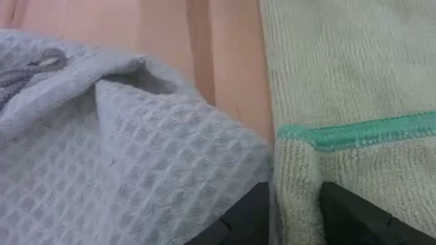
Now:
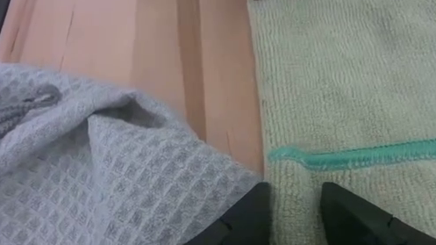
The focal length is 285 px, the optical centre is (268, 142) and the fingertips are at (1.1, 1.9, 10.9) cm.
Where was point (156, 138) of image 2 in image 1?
[168, 102]
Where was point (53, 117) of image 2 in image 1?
[59, 81]
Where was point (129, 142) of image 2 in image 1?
[140, 106]
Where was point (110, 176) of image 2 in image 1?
[120, 139]
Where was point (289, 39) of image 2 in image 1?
[299, 10]
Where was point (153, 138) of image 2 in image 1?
[165, 102]
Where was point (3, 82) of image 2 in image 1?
[6, 47]
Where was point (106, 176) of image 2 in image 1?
[116, 139]
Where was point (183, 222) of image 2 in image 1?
[196, 186]
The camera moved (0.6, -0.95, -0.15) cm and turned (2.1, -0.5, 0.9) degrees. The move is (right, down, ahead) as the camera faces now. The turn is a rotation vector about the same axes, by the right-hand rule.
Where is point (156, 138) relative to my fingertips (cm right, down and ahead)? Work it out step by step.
Match in image 1: (168, 102)
Lens distortion: small
With the camera's turn undone = (168, 102) rotated by (-2.1, 0.5, -0.9) degrees = (171, 114)
Shift in y = 114 - 138 = -24 px
Pixels from centre = 114 - 142 = -28 px
Depth = (focal length × move down - pixels from centre × move ahead) / shift = (285 × (-0.95) - (-28) × (-0.15)) / (-24) = (-270.75 - 4.2) / (-24) = -274.95 / (-24) = 11.5 cm
Right of the camera = (x - centre x) × depth / focal length = (156 - 268) × 11.5 / 285 = -4.5 cm
Down from the camera = (y - centre y) × depth / focal length = (138 - 142) × 11.5 / 285 = -0.2 cm
Offset = (right, down, depth) - fingertips = (-4.5, -0.2, 11.5) - (1.1, 1.9, 10.9) = (-5.6, -2.1, 0.6) cm
Would the fingertips close on that exact spot? no
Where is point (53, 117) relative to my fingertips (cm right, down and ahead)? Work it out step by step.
Match in image 1: (59, 81)
Lens distortion: small
With the camera's turn undone = (59, 81) rotated by (-2.1, 0.5, -0.9) degrees = (63, 95)
Shift in y = 95 - 117 = -22 px
Pixels from centre = 95 - 142 = -47 px
Depth = (focal length × move down - pixels from centre × move ahead) / shift = (285 × (-0.95) - (-47) × (-0.15)) / (-22) = (-270.75 - 7.05) / (-22) = -277.8 / (-22) = 12.6 cm
Right of the camera ≈ -9.7 cm
Down from the camera ≈ -1.2 cm
Offset = (right, down, depth) - fingertips = (-9.7, -1.2, 12.6) - (1.1, 1.9, 10.9) = (-10.8, -3.1, 1.7) cm
Would the fingertips close on that exact spot? no
